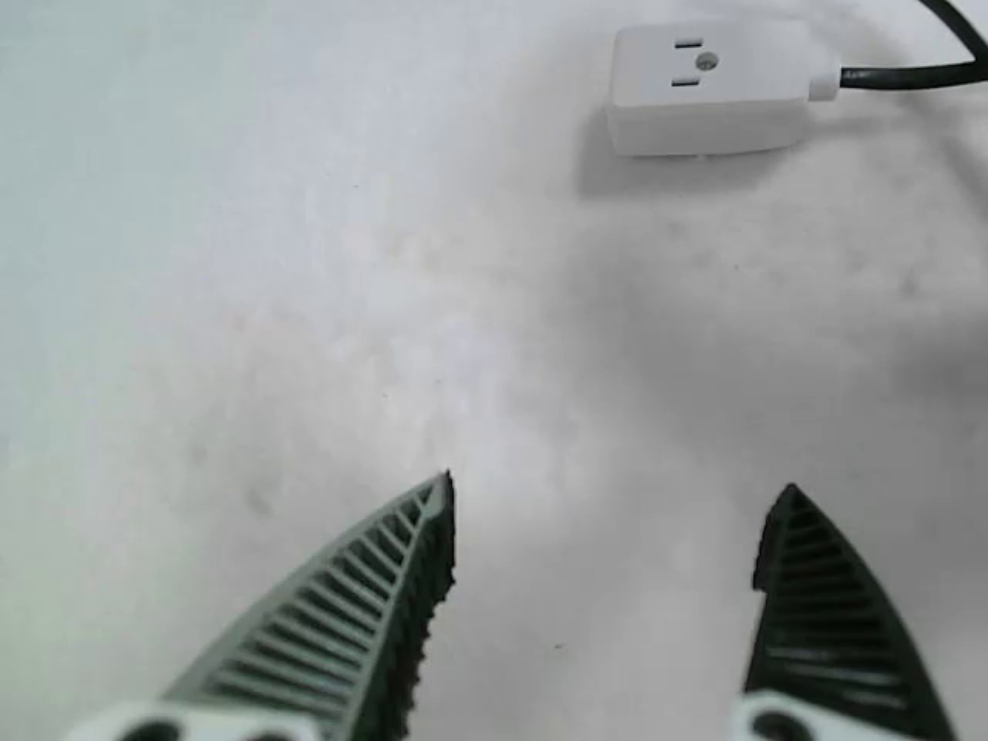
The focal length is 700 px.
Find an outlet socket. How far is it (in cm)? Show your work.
Position in the image: (710, 87)
Edge pixels: (609, 90), (839, 84)
Span in pixels = √((839 − 609)² + (90 − 84)²) = 230 px
Actual span ≈ 5.6 cm
Distance = focal length × actual span / span in pixels = 700 × 5.6 / 230 = 17.0 cm
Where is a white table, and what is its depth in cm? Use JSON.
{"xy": [230, 230], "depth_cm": 23.7}
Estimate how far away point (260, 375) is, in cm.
21.3
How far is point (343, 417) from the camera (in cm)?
19.9
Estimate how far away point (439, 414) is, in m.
0.19
